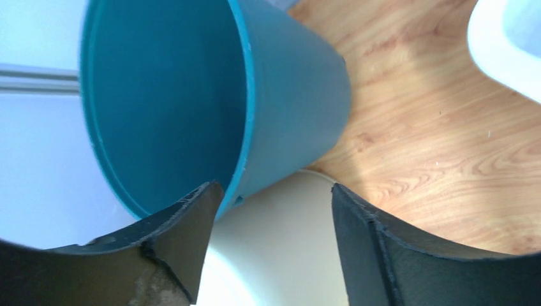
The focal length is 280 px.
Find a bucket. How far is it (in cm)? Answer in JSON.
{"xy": [215, 84], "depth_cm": 39.0}
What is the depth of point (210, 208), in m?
0.14
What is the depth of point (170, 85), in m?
0.35
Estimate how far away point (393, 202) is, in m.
0.40
